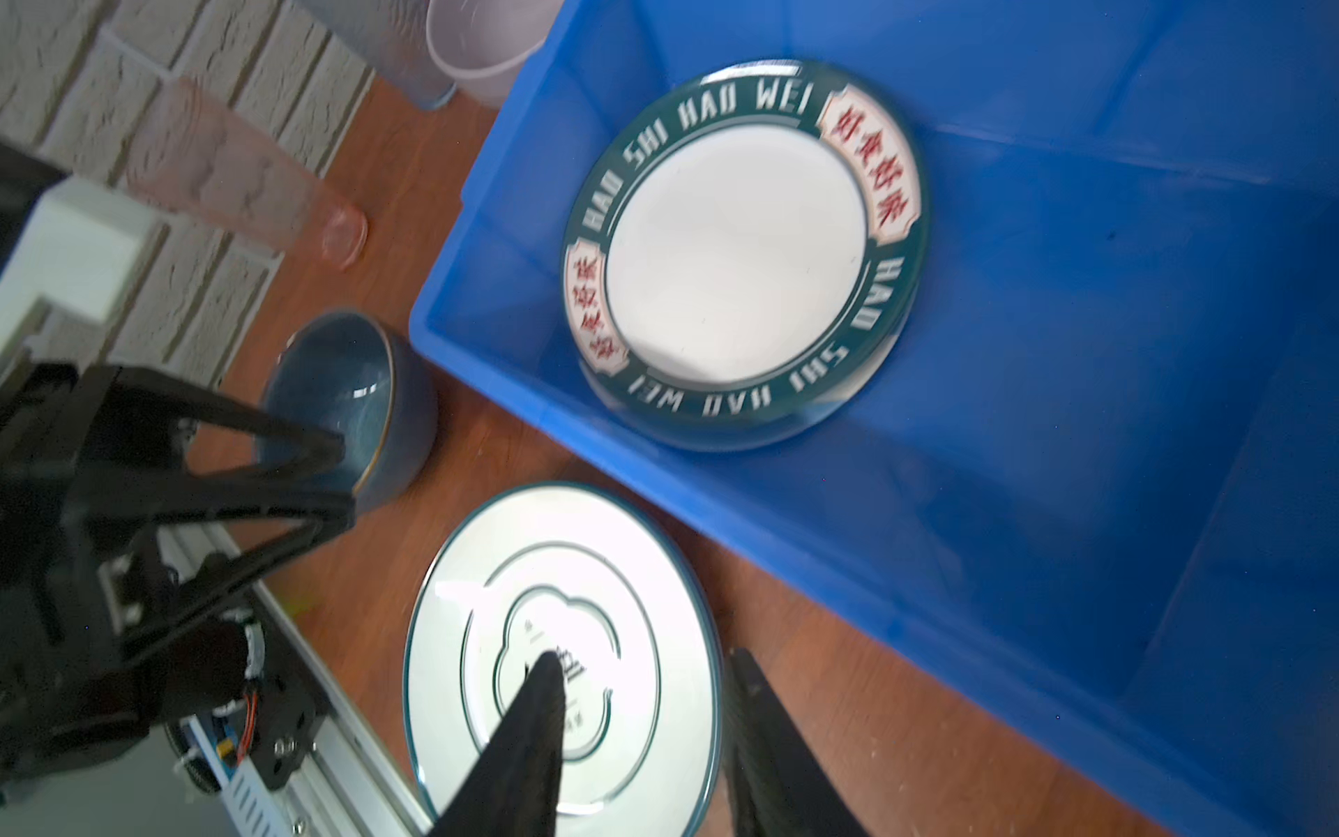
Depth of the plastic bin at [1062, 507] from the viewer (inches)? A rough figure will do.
8 in.
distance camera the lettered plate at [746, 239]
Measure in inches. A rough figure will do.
11 in.
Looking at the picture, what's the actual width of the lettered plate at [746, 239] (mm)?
197 mm.
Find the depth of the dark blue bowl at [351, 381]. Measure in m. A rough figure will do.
0.37 m.
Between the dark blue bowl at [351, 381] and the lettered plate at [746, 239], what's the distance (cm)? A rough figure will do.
31 cm.
